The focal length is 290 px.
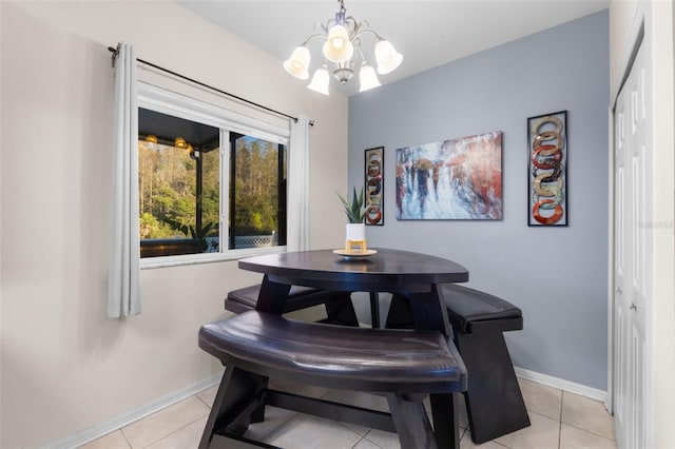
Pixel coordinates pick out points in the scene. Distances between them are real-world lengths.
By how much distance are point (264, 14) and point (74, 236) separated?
1950 mm

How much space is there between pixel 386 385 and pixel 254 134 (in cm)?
235

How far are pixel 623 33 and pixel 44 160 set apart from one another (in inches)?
118

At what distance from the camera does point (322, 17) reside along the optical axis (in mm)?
2189

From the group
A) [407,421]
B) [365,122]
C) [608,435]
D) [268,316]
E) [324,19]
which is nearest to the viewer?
[407,421]

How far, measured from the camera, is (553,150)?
7.34 feet

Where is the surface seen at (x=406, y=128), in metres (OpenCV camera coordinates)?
(0.73, -1.02, 3.07)

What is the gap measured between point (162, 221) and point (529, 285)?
9.39ft

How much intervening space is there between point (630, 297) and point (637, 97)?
0.89 m

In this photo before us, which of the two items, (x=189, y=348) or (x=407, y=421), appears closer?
(x=407, y=421)

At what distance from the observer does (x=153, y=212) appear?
6.66ft

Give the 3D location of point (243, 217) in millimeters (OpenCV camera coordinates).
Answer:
(-846, -61, 2607)

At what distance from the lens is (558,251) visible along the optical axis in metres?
2.23

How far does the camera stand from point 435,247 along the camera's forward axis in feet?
9.43

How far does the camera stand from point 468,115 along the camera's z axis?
8.71 feet

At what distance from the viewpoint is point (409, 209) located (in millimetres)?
3031

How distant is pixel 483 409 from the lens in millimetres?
1674

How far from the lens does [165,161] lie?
209 cm

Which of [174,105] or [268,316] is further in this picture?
[174,105]

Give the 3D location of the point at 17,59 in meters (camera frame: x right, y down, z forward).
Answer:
(-1.59, -0.82, 1.44)

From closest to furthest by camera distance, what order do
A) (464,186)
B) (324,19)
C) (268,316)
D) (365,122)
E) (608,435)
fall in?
(268,316), (608,435), (324,19), (464,186), (365,122)

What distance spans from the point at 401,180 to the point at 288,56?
163cm
